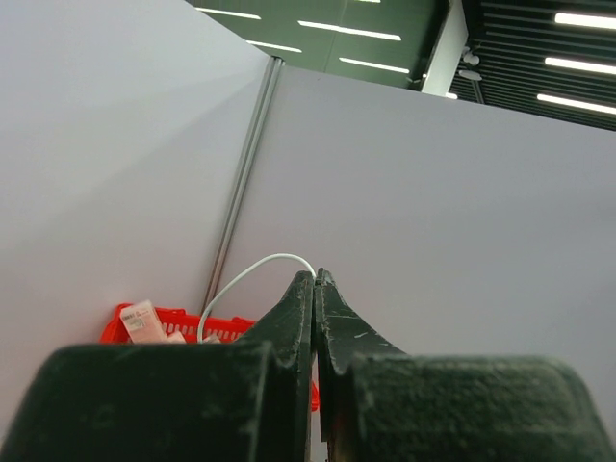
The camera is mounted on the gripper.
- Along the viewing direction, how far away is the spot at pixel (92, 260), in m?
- 0.789 m
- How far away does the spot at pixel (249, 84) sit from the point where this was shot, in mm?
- 995 mm
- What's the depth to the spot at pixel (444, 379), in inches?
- 1.3 in
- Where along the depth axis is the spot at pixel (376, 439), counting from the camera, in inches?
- 1.2 in
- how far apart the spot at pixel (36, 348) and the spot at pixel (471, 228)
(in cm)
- 93.4 cm
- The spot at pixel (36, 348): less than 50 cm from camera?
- nope
